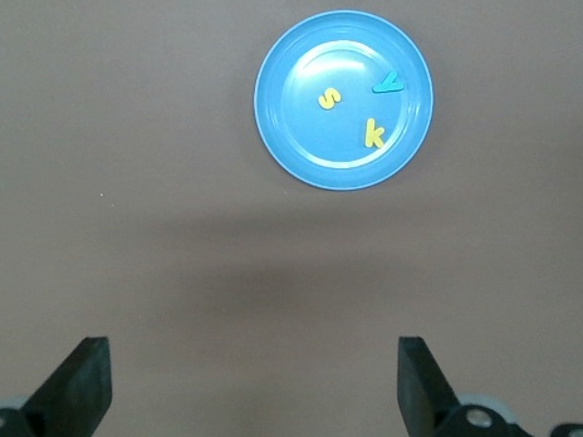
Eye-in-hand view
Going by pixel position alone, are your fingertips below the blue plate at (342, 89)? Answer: Yes.
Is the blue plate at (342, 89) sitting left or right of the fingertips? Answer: Right, I think.
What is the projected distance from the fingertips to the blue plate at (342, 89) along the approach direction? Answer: Approximately 39.8 centimeters.
